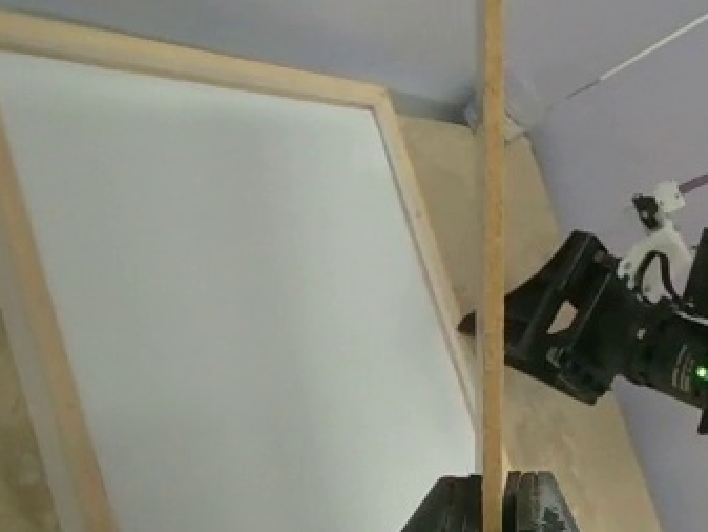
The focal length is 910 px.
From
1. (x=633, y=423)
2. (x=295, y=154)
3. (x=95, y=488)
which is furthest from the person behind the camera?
(x=633, y=423)

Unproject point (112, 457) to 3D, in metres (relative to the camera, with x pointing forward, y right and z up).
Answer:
(0.498, -0.122, -0.100)

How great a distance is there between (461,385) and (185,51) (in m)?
0.308

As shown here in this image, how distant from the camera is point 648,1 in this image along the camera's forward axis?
0.785 m

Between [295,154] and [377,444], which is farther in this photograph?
[295,154]

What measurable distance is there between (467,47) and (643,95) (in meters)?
0.237

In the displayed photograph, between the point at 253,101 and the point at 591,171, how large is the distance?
406mm

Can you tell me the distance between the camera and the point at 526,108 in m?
0.894

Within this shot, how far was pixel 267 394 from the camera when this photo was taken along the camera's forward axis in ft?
1.905

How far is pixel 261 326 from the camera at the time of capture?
0.598 meters

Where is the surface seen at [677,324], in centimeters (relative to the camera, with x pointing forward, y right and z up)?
(59.2, 22.2, -3.9)

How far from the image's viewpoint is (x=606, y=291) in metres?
0.629

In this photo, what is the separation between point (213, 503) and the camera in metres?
0.524

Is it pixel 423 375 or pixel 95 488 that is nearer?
pixel 95 488

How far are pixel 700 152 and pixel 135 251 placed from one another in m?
0.548

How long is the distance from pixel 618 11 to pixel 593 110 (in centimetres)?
15.5

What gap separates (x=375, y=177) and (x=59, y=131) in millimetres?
253

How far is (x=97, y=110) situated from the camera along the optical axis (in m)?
0.581

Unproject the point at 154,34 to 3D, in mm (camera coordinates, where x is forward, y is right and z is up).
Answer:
(635, -123, 147)

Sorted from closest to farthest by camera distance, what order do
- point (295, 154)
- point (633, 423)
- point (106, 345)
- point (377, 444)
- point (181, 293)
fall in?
1. point (106, 345)
2. point (181, 293)
3. point (377, 444)
4. point (295, 154)
5. point (633, 423)

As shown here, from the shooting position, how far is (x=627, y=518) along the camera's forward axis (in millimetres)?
800

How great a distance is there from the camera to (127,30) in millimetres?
621

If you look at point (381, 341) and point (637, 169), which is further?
point (637, 169)
